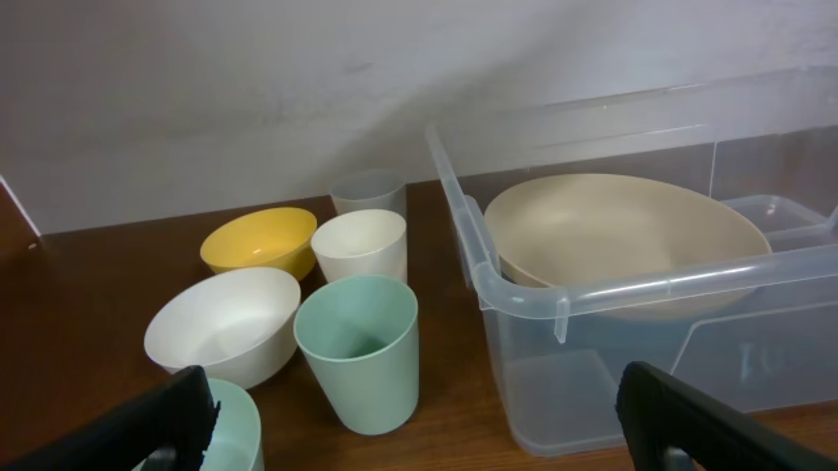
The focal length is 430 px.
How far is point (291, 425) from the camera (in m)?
0.284
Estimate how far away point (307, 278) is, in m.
0.434
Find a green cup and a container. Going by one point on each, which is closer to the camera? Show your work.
Green cup: at (356, 322), depth ~ 29.5 cm
Container: at (731, 138), depth ~ 42.1 cm
Comparison: 29.5 < 42.1
Closer to the camera: green cup
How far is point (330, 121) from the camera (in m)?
0.567
